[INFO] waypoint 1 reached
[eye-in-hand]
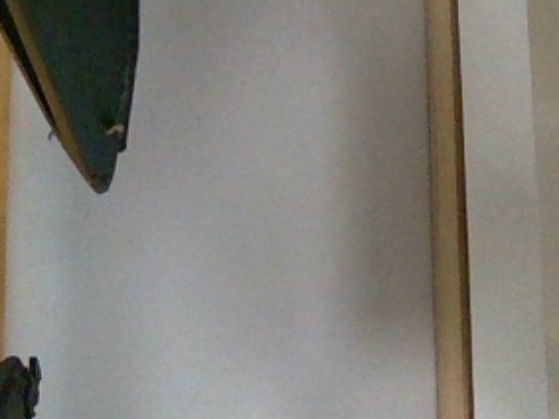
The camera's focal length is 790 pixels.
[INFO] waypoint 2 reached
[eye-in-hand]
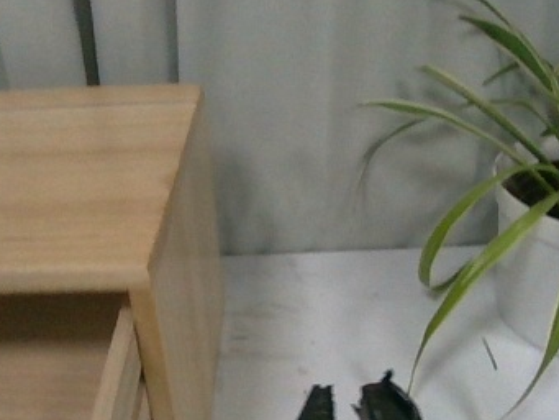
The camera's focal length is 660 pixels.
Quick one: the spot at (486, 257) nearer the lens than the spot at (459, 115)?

Yep

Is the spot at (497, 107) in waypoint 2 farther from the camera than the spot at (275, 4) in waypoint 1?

Yep

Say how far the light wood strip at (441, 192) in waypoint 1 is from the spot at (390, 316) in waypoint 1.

2.1 in

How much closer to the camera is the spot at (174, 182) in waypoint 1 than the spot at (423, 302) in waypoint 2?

14.7 in

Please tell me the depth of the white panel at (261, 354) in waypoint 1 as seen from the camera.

9.9 in

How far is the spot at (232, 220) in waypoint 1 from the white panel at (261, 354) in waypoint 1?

1.7 in

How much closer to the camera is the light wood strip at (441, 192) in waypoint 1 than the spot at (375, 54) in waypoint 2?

10.3 in

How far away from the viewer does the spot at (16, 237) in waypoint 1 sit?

8.5 in

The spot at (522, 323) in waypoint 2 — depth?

21.5 in

